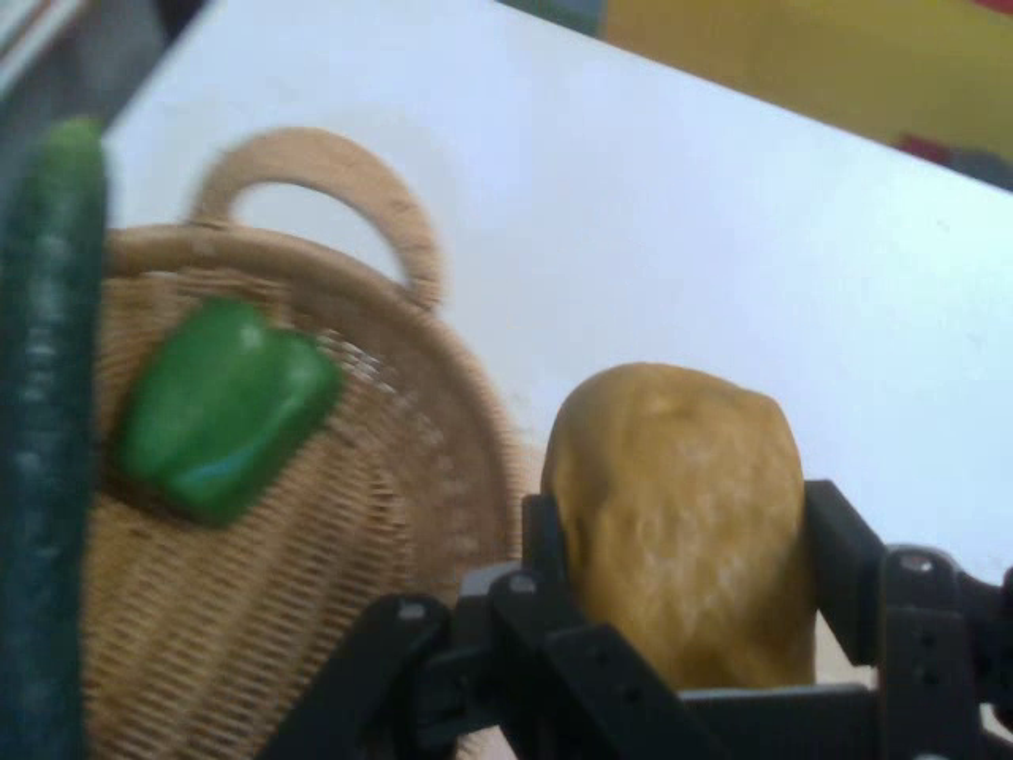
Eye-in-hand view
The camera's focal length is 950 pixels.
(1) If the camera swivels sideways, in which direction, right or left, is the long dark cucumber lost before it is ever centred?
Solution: right
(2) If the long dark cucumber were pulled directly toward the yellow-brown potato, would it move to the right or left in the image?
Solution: right
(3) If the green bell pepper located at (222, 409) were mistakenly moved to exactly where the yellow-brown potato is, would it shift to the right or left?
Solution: right
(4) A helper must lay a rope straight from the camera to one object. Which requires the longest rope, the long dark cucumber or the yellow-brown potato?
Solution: the long dark cucumber
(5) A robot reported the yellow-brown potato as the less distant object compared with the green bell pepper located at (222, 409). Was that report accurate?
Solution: yes
